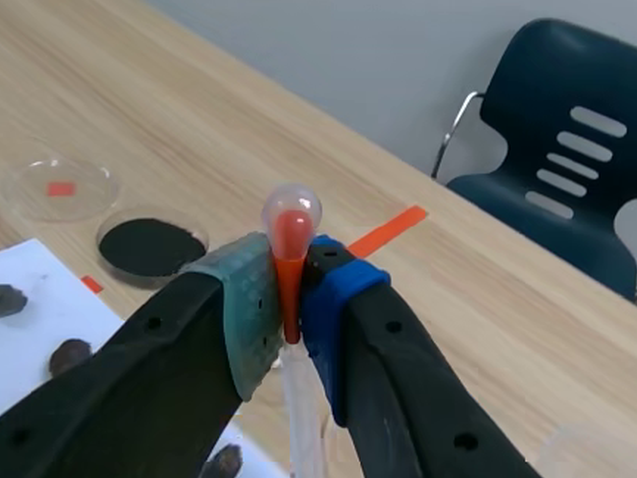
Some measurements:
Query: Please report the distance between the lens and the black powder dish @ column 153, row 246.
Result: The camera is 19.2 inches from the black powder dish @ column 153, row 246.
Query: Compared with the dropper @ column 290, row 212, is the spot at pixel column 162, row 306 farther from the camera? True or false?
Result: False
Query: Not the pixel distance, the real one: how far is the dropper @ column 290, row 212 from the black powder dish @ column 153, row 246?
Result: Best guess: 15.6 inches.
